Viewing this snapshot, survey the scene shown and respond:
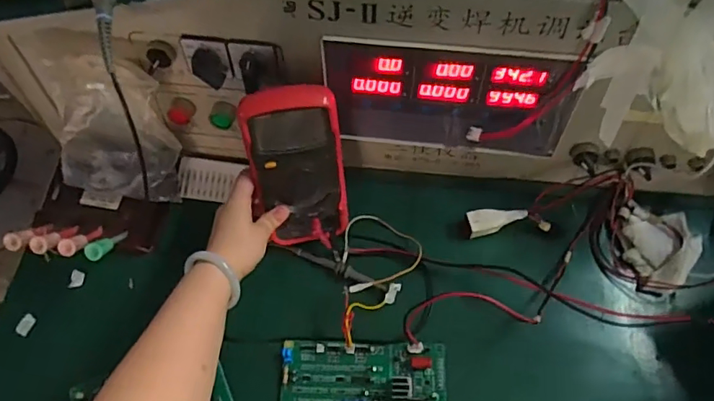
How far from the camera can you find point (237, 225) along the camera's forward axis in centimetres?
53.2

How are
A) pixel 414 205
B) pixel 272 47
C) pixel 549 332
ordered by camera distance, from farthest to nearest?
pixel 414 205 > pixel 549 332 > pixel 272 47

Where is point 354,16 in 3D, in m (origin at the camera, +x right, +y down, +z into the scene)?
(-0.002, -0.169, 0.473)

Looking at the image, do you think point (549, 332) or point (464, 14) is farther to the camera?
point (549, 332)

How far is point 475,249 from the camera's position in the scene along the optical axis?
61.3cm

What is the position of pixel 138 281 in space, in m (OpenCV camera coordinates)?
(-0.264, 0.098, 0.622)

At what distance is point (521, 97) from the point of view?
1.723ft

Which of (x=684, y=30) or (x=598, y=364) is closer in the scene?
(x=684, y=30)

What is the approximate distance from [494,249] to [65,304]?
1.687 ft

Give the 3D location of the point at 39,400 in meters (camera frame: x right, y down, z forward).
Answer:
(-0.366, 0.231, 0.596)

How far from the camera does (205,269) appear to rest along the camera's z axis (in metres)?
0.494

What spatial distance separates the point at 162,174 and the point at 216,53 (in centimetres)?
16.8

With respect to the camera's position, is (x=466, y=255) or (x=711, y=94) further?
(x=466, y=255)

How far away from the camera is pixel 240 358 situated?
565 mm

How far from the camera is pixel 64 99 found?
0.570 m

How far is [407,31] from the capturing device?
0.477 metres

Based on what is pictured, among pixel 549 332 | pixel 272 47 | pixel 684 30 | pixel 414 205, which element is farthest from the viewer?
pixel 414 205

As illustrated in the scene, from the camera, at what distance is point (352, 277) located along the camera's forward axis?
0.600 meters

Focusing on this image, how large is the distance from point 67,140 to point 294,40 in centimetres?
30.0

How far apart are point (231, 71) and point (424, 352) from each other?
368mm

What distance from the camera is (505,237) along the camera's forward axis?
61.2 cm

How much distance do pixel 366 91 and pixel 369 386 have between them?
1.039ft

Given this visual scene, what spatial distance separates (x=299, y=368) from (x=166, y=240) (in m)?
0.245
